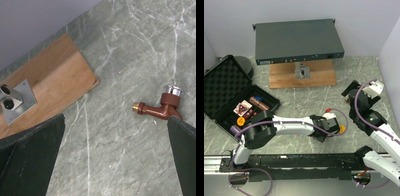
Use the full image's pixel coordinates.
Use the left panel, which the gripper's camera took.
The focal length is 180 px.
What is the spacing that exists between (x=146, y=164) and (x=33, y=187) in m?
0.274

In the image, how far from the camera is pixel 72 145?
0.419 metres

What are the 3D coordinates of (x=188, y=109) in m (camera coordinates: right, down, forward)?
(0.183, 0.023, 0.335)

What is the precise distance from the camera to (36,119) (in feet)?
1.571

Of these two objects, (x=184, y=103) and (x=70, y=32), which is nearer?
(x=184, y=103)

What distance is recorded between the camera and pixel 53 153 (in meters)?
0.133

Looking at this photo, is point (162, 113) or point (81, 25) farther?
point (81, 25)

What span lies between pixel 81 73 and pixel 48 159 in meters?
0.362

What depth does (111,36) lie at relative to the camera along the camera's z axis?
19.43 inches

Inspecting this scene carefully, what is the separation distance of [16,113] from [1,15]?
26.7 cm

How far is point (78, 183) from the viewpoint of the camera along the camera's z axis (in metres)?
0.379

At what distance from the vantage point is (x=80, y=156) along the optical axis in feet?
1.307

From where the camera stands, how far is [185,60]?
1.231 feet

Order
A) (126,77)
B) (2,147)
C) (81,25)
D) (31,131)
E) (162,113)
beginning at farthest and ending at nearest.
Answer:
(81,25), (126,77), (162,113), (31,131), (2,147)

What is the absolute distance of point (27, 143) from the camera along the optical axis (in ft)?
0.322

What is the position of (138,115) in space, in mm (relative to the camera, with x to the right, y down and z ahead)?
(89, 37, 376)

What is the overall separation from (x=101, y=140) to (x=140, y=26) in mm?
312

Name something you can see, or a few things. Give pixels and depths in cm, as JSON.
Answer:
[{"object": "brown tap fitting", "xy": [162, 107], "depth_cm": 33.6}, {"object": "wooden board", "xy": [39, 90], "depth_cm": 51.0}]
